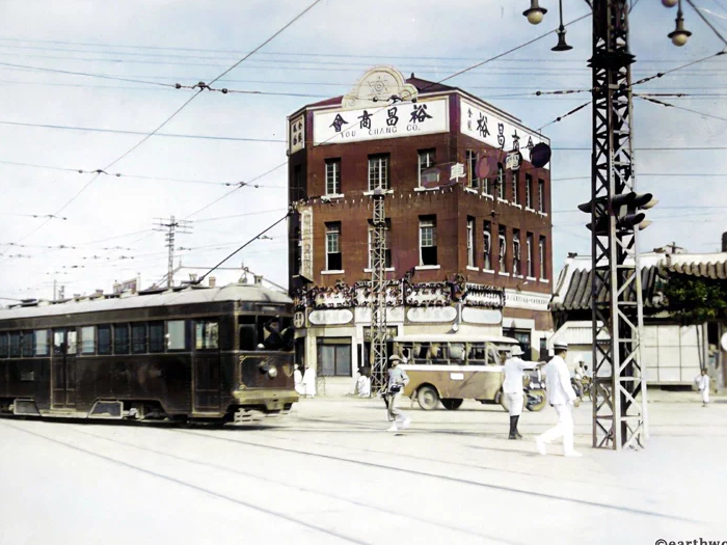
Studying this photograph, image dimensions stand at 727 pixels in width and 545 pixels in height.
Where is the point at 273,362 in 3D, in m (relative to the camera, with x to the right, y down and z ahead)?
(-1.97, 1.99, 19.33)

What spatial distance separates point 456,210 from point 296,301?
8182mm

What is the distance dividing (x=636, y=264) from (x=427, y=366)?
1206cm

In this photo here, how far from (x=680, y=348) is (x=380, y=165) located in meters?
11.2

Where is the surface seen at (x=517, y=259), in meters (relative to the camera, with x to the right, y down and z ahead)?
(6.30, -0.55, 35.88)

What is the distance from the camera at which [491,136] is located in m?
27.2

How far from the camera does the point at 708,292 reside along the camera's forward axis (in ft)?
54.3

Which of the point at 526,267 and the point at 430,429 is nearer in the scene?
the point at 430,429

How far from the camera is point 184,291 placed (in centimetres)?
1986

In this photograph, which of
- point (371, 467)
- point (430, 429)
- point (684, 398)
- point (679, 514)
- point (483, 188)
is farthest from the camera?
point (483, 188)

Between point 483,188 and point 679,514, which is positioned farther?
point 483,188

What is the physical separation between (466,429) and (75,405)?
9545mm

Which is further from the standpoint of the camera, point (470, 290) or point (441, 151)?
point (470, 290)

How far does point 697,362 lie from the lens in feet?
84.7

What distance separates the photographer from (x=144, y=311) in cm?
2013

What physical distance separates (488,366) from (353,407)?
5.21 metres

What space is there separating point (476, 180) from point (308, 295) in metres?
8.71

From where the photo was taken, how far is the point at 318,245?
33.4 m

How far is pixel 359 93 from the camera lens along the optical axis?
21626mm

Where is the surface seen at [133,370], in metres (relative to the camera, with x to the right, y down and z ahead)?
(-5.25, 2.23, 20.06)

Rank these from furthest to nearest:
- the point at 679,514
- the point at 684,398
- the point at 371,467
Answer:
the point at 684,398
the point at 371,467
the point at 679,514

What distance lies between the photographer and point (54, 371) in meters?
22.0

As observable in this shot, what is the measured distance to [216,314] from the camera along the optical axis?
62.0 feet
